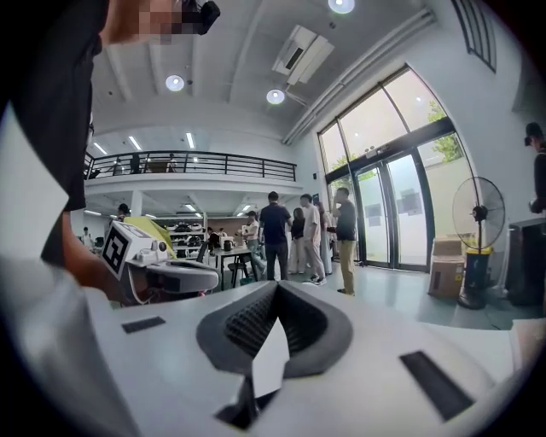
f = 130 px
**Question:** Would you say the surface at column 355, row 176 lies more than 25 feet from where the camera is? Format: JSON
**Answer:** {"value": false}

**Question:** Would you say the surface at column 235, row 190 lies more than 6 feet from where the camera is? Format: JSON
**Answer:** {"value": true}

**Question:** Would you say the surface at column 265, row 214 lies more than 3.2 feet from where the camera is? Format: JSON
**Answer:** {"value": true}

**Question:** Would you say the surface at column 308, row 169 lies more than 9 feet from where the camera is? Format: JSON
**Answer:** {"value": true}

**Question:** Would you say the surface at column 304, row 99 lies more than 7 feet from where the camera is? Format: JSON
**Answer:** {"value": true}

**Question:** Would you say the surface at column 235, row 130 lies more than 30 feet from where the camera is? Format: JSON
**Answer:** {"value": false}

**Question:** Where along the depth axis is the surface at column 197, row 242, counting from the camera, in feet? Format: JSON
**Answer:** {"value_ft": 11.0}

**Question:** Find the distance between the surface at column 235, row 190 and the surface at column 355, row 176. Measure in feet. Format: JSON
**Answer:** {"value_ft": 11.1}

